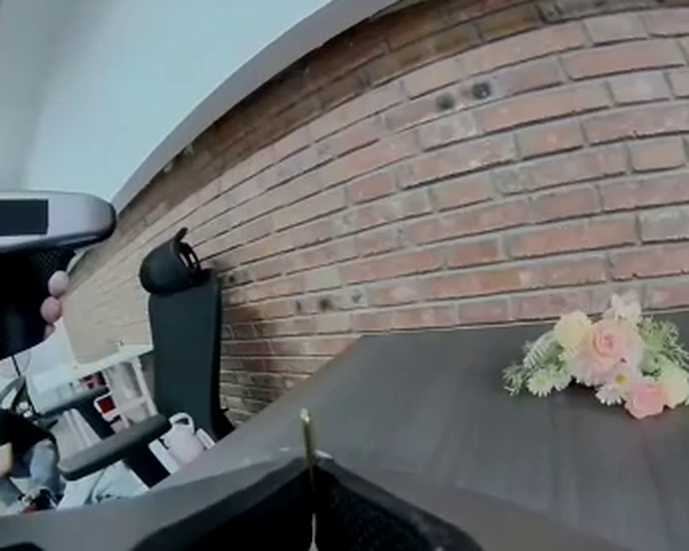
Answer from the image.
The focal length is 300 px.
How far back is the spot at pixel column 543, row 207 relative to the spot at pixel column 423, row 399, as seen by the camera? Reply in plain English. Estimated 12.5 cm.
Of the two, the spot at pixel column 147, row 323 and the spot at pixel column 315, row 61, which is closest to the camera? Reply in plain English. The spot at pixel column 315, row 61 is in front.
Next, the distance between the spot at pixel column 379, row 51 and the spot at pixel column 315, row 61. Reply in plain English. That's roughly 16.1 cm.
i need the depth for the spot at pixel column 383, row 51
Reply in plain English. The depth is 56.8 cm.
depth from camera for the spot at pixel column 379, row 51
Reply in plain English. Approximately 57.2 cm.
